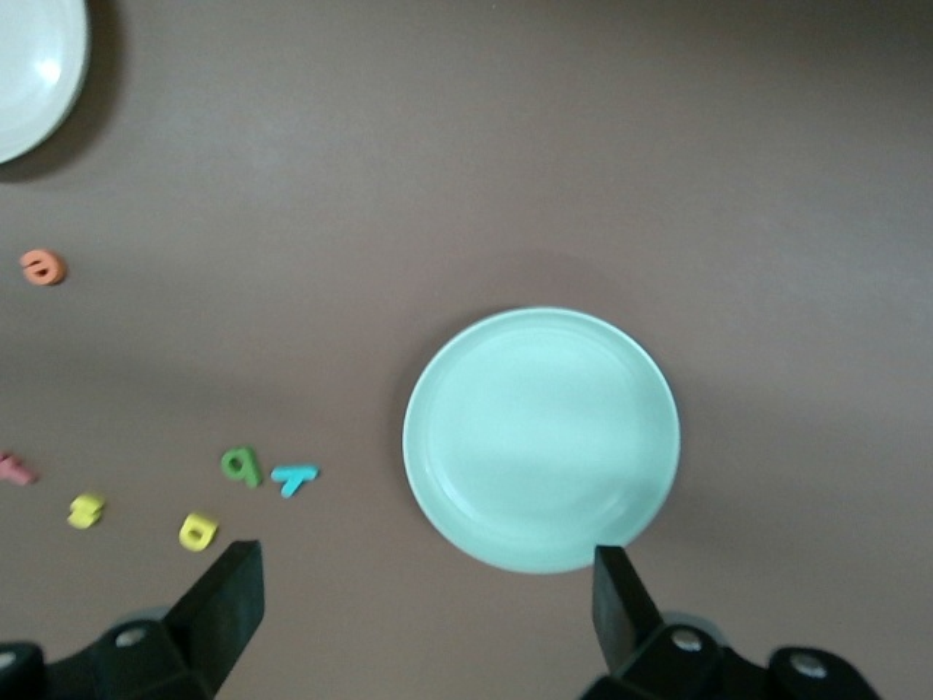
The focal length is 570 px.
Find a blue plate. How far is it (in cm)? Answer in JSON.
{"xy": [543, 436], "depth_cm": 42.3}
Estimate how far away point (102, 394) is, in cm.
43.9
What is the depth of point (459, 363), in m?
0.408
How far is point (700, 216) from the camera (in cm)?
39.7
